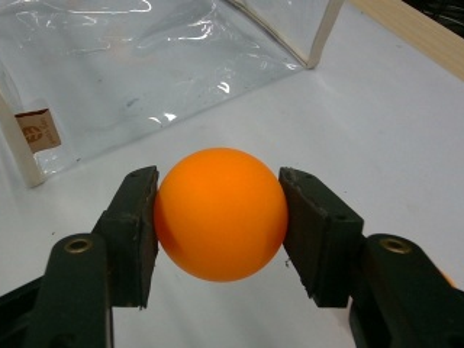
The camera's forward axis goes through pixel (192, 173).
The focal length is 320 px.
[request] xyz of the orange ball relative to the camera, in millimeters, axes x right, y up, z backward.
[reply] (6, -6, -71)
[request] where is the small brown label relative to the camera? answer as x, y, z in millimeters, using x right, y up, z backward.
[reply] (-85, 28, -171)
